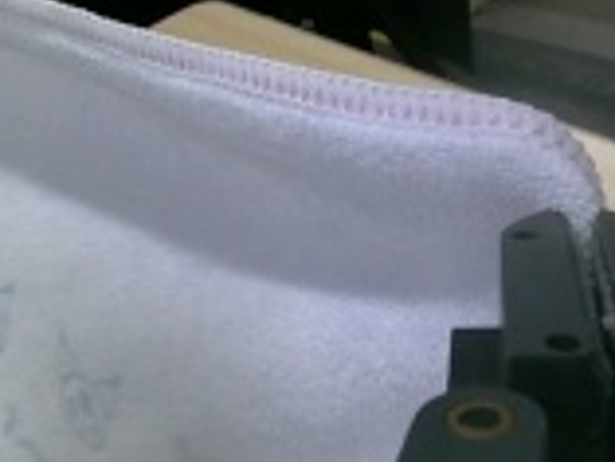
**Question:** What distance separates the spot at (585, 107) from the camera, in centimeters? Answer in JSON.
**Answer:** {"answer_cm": 158.5}

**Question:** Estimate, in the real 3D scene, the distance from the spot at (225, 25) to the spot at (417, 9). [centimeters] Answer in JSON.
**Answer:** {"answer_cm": 90.8}

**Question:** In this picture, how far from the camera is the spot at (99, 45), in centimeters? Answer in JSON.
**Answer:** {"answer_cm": 18.5}

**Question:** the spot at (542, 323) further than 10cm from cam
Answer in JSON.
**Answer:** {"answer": false}

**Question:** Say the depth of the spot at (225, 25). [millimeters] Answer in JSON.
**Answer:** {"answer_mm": 720}

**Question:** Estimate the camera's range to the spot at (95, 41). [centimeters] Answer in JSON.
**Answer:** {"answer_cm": 18.5}

